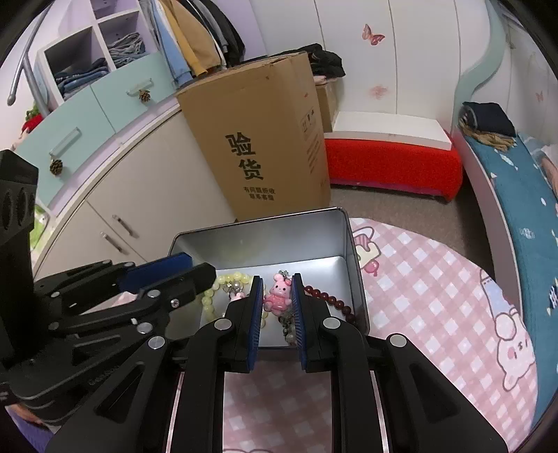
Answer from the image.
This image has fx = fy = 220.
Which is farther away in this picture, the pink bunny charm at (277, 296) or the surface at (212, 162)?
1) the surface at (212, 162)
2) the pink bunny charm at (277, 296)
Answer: 1
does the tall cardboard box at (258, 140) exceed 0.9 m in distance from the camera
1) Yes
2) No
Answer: 2
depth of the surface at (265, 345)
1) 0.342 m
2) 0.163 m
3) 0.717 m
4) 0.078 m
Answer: 2
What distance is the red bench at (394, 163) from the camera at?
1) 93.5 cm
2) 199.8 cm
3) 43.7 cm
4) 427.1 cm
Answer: 1
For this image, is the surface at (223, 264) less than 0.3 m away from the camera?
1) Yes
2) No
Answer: 1
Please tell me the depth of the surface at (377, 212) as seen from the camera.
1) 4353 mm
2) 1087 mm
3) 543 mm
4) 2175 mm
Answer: 2
